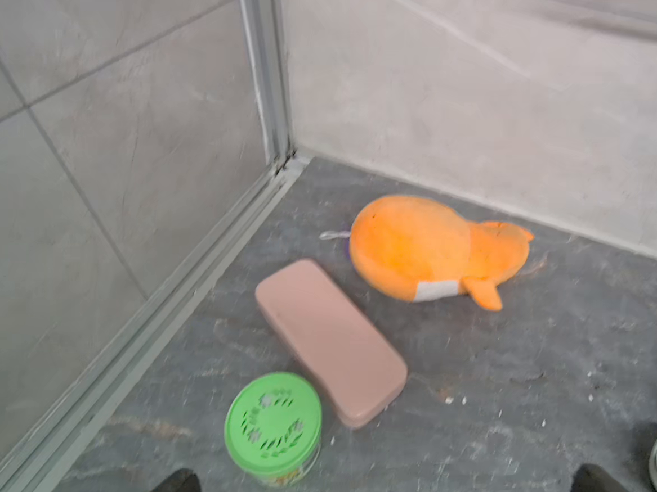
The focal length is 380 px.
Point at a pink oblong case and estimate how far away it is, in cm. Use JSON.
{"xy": [329, 341], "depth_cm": 34.1}
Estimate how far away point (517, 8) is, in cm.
38.0
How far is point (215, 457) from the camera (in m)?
0.303
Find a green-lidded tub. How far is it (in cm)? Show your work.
Location: (272, 425)
Endpoints: (231, 404), (319, 448)
Apparent span = sqrt((319 - 231)^2 + (448 - 404)^2) = 98 px
True span: about 7.2 cm
Distance = focal length * true span / apparent span = 380 * 7.2 / 98 = 27.9 cm
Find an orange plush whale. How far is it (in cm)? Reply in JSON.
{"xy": [432, 250], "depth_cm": 35.6}
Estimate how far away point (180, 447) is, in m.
0.305
